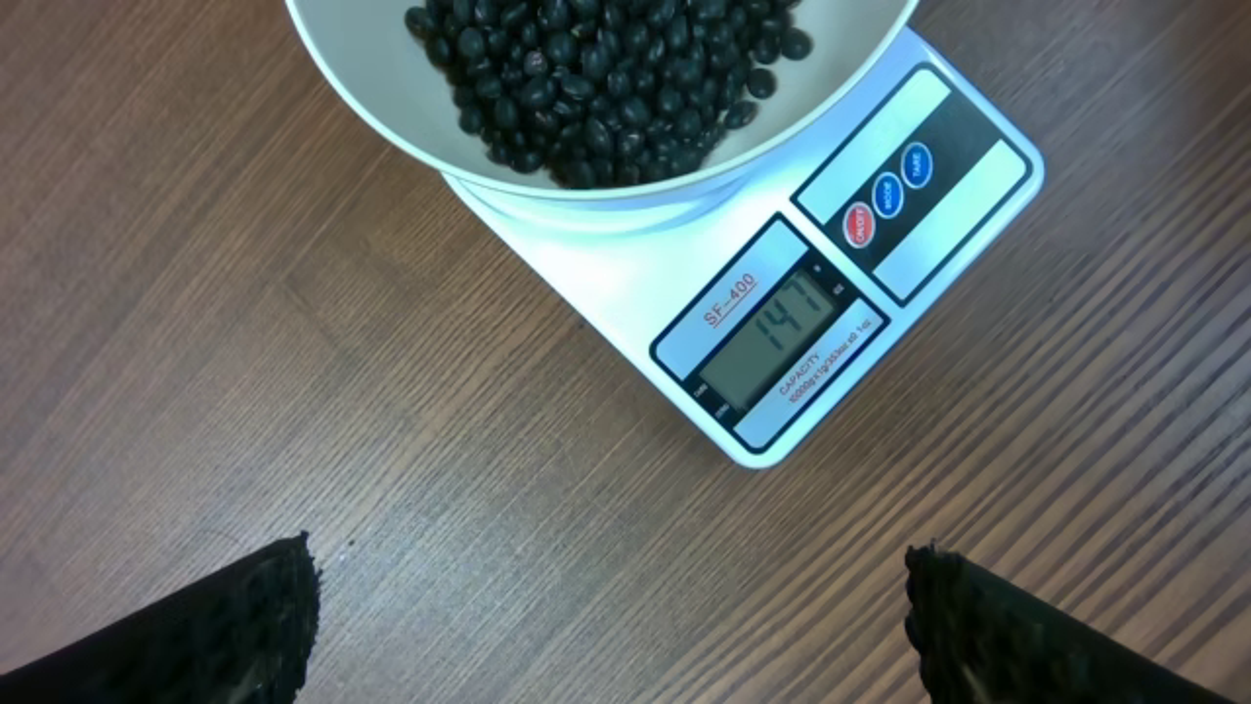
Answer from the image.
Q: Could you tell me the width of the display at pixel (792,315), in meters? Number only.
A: 0.022
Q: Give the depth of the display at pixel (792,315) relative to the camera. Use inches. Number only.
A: 8.8
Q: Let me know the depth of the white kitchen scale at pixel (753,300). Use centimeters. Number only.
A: 22.3
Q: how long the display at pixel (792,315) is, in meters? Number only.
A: 0.051
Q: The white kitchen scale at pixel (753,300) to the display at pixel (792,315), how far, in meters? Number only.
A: 0.015
